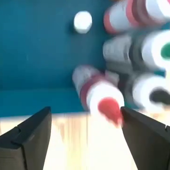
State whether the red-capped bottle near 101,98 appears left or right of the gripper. Right, judging by the image.
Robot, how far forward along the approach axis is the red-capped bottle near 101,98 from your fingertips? 1.3 cm along the approach axis.
